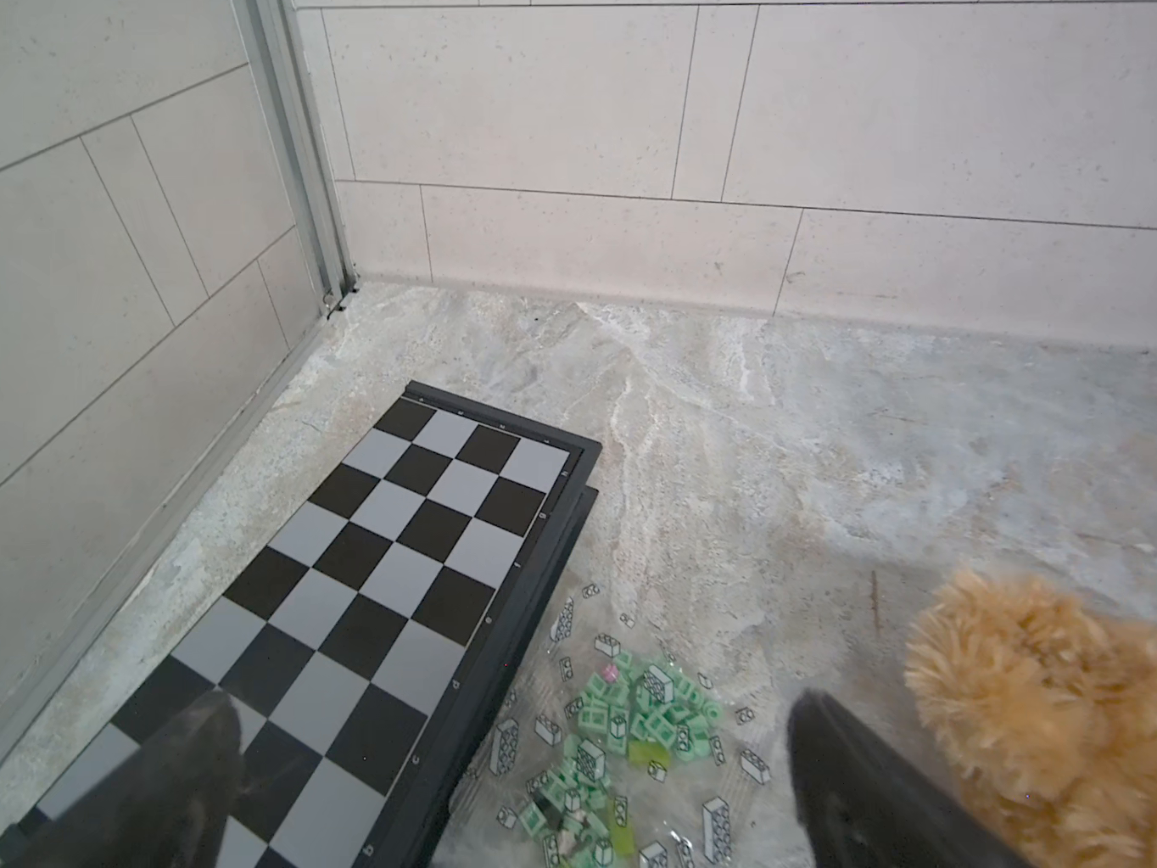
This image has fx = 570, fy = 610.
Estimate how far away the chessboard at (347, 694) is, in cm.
24.0
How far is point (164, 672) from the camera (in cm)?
22.8
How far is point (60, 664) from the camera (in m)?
0.320
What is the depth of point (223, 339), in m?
0.440
